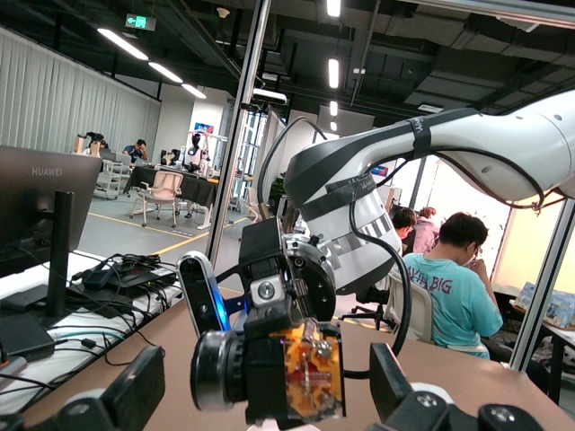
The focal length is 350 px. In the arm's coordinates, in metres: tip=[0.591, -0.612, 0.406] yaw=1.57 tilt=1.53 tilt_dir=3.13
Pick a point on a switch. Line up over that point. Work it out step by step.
Switch: pixel (311, 373)
Spot straight below the gripper: below the image
Offset right in the image ≈ 0.032 m
Offset up in the image ≈ 0.049 m
Image right, in the arm's axes = (cos(yaw), sin(yaw)) = (cos(1.57), sin(1.57)) = (0.001, 1.000)
Image up, in the arm's axes = (-sin(yaw), cos(yaw)) = (-1.000, 0.001)
Move = offset right × image right + offset up × image up = 0.032 × (0.001, 1.000) + 0.049 × (-1.000, 0.001) = (-0.049, 0.032) m
New position = tip + move = (0.591, -0.612) + (-0.049, 0.032) = (0.542, -0.580) m
Length of the move = √((-0.049)² + 0.032²) = 0.059 m
Lined up already (within 0.02 m)? 0.059 ≥ 0.02, so no
